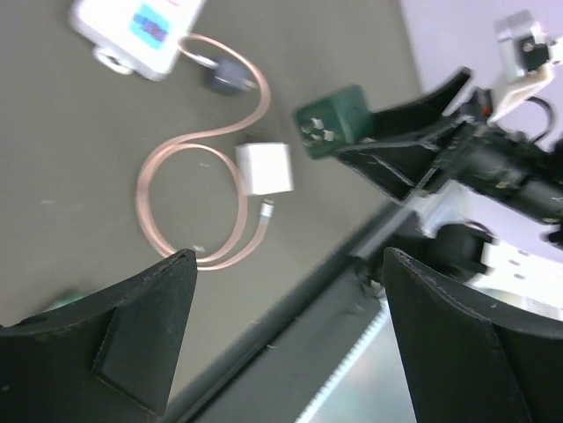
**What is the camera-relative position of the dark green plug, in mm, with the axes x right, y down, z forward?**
(46, -83, 321)

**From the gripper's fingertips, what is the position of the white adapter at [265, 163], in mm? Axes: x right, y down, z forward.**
(-24, -74, 240)

